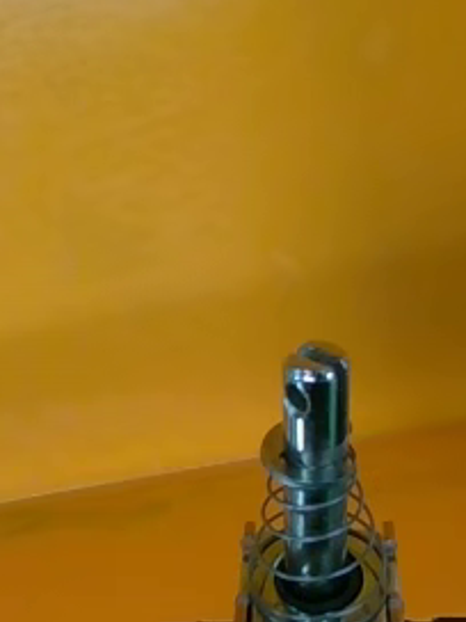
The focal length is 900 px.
### Find the distance between point (193, 389) and the camera.
25.7 cm

### Which would the camera see as farther away: point (108, 44) or point (368, 433)?
point (368, 433)

### depth of point (87, 126)
22.4 cm

### Estimate, in the real 3D scene, the distance from point (368, 433) to point (135, 261).
8.2 cm

### How far back from the lens is point (78, 236)?
23.8 cm

### Where along the depth axis is point (426, 165), counting from the camera?
22.2 cm

